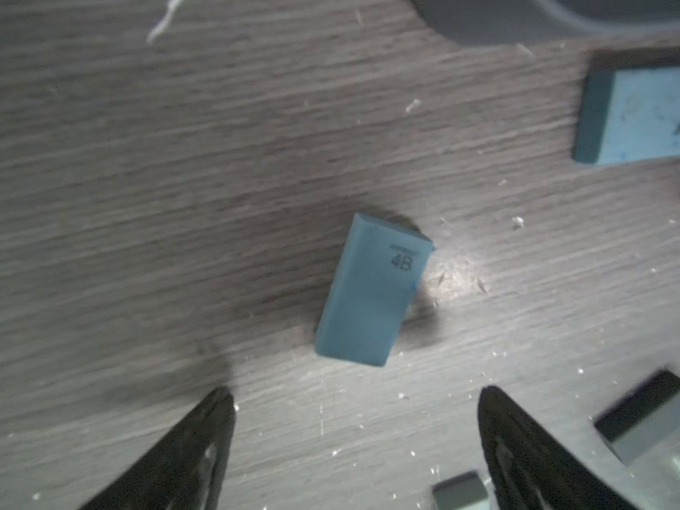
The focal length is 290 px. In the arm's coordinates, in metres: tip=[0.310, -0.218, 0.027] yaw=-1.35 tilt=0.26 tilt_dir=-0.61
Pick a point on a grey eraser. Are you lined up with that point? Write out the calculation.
Grey eraser: pixel (461, 493)
Where the gripper would land: (344, 377)
Gap right in the picture ≈ 0.056 m
Gap up in the picture ≈ -0.070 m
Picture right, in the arm's axes = (cos(yaw), sin(yaw)) = (cos(-1.35), sin(-1.35)) = (0.219, -0.976)
Picture up, in the arm's axes = (-sin(yaw), cos(yaw)) = (0.976, 0.219)
Move = gap right × picture right + gap up × picture up = 0.056 × (0.219, -0.976) + (-0.070) × (0.976, 0.219) = (-0.056, -0.070) m
Goal = tip + move = (0.310, -0.218) + (-0.056, -0.070) = (0.254, -0.288) m
Length of the move = √((-0.056)² + (-0.070)²) = 0.090 m
Lined up (within 0.02 m)? 0.090 ≥ 0.02, so no
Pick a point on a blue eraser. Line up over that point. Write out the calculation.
Blue eraser: pixel (384, 257)
Where the gripper would land: (344, 377)
Gap right in the picture ≈ 0.011 m
Gap up in the picture ≈ 0.048 m
Picture right, in the arm's axes = (cos(yaw), sin(yaw)) = (cos(-1.35), sin(-1.35)) = (0.219, -0.976)
Picture up, in the arm's axes = (-sin(yaw), cos(yaw)) = (0.976, 0.219)
Move = gap right × picture right + gap up × picture up = 0.011 × (0.219, -0.976) + 0.048 × (0.976, 0.219) = (0.049, 0.000) m
Goal = tip + move = (0.310, -0.218) + (0.049, 0.000) = (0.359, -0.218) m
Length of the move = √(0.049² + 0.000²) = 0.049 m
Lined up before the move (within 0.02 m)? 0.049 ≥ 0.02, so no
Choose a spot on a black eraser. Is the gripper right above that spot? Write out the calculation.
Black eraser: pixel (661, 403)
Where the gripper would land: (344, 377)
Gap right in the picture ≈ 0.152 m
Gap up in the picture ≈ -0.033 m
Picture right, in the arm's axes = (cos(yaw), sin(yaw)) = (cos(-1.35), sin(-1.35)) = (0.219, -0.976)
Picture up, in the arm's axes = (-sin(yaw), cos(yaw)) = (0.976, 0.219)
Move = gap right × picture right + gap up × picture up = 0.152 × (0.219, -0.976) + (-0.033) × (0.976, 0.219) = (0.001, -0.156) m
Goal = tip + move = (0.310, -0.218) + (0.001, -0.156) = (0.311, -0.374) m
Length of the move = √(0.001² + (-0.156)²) = 0.156 m
Lined up (within 0.02 m)? 0.156 ≥ 0.02, so no
